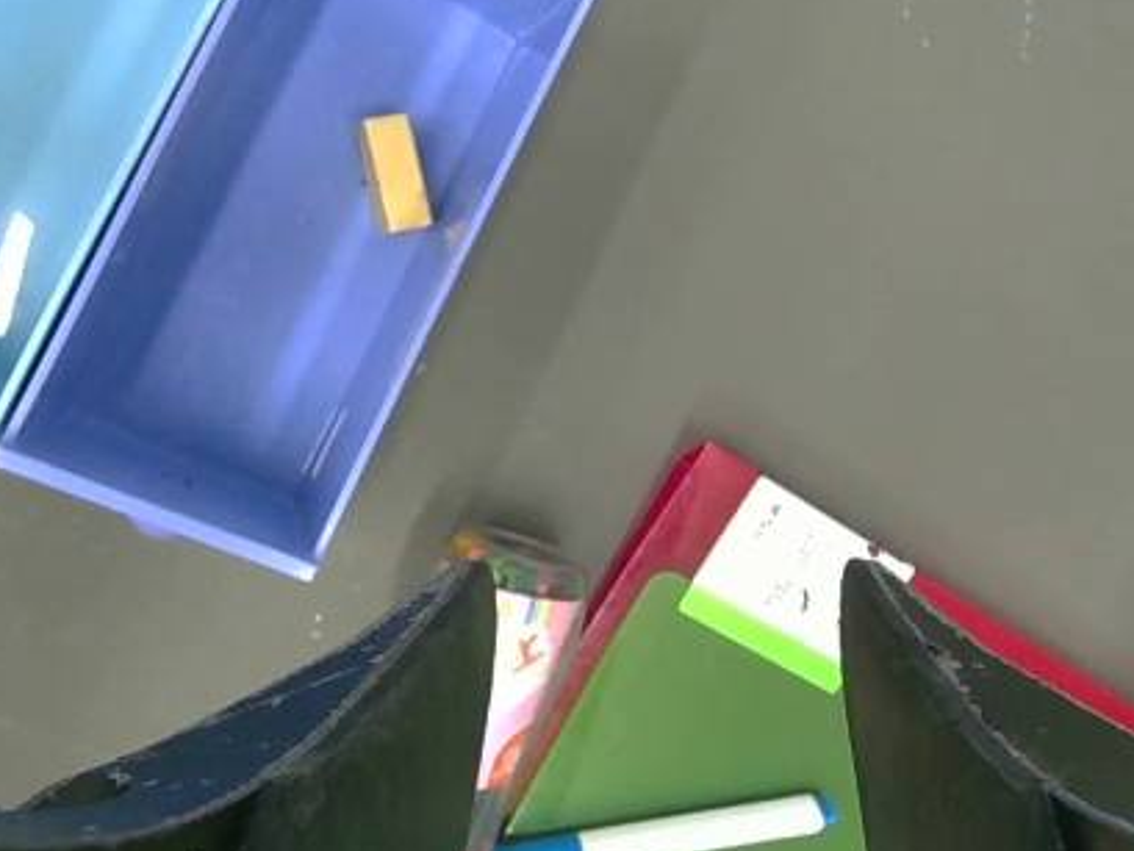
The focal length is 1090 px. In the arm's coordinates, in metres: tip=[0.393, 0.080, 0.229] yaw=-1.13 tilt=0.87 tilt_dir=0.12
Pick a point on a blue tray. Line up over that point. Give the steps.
Blue tray: pixel (234, 353)
Where the gripper would land: (438, 458)
Offset right in the image ≈ -0.060 m
Offset up in the image ≈ 0.032 m
Image right, in the arm's axes = (cos(yaw), sin(yaw)) = (cos(-1.13), sin(-1.13)) = (0.427, -0.904)
Image up, in the arm's axes = (-sin(yaw), cos(yaw)) = (0.904, 0.427)
Move = offset right * image right + offset up * image up = -0.060 * (0.427, -0.904) + 0.032 * (0.904, 0.427) = (0.003, 0.068) m
Goal = tip + move = (0.393, 0.080) + (0.003, 0.068) = (0.396, 0.148) m
Length of the move = sqrt(0.003^2 + 0.068^2) = 0.068 m
Lined up to begin with (within 0.02 m)? 0.068 >= 0.02, so no
